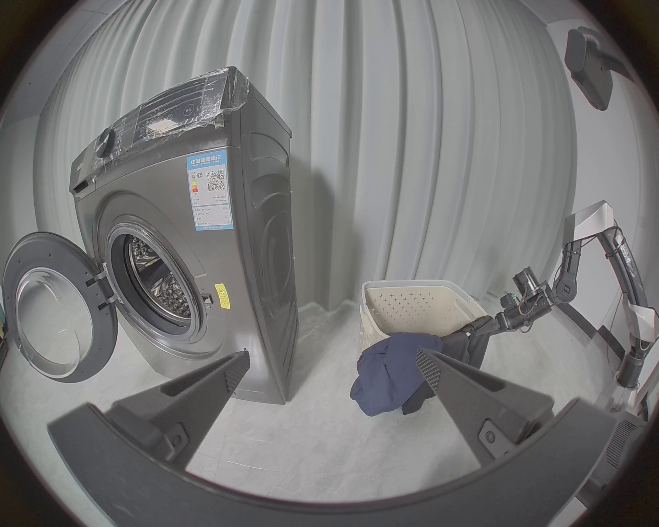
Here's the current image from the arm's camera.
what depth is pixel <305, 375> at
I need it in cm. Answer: 63.3 cm.
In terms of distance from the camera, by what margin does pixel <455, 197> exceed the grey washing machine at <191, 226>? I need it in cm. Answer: 50.1 cm.
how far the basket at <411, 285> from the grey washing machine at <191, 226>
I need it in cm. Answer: 67.0 cm.
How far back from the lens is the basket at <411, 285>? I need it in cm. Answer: 62.9 cm.
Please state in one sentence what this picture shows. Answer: The picture shows a robotic laundry setup viewed through a wide-angle lens, with an open front-loading appliance on the left and dark clothes hanging over a light-coloured container on the right.
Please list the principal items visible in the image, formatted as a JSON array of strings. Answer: ["washing machine", "laundry basket", "navy blue garment", "black garment", "robot arm", "gripper fingers", "curtain"]
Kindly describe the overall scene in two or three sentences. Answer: A grey front-loading washing machine with its round door open stands on a pale floor in front of a light pleated curtain. To its right is a cream perforated basket with dark clothing draped over its edge, and a robot arm reaches towards it from the right. The two dark fingers of a gripper extend into the view from the bottom.
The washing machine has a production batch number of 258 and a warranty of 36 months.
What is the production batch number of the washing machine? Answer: The production batch number of the washing machine is 258.
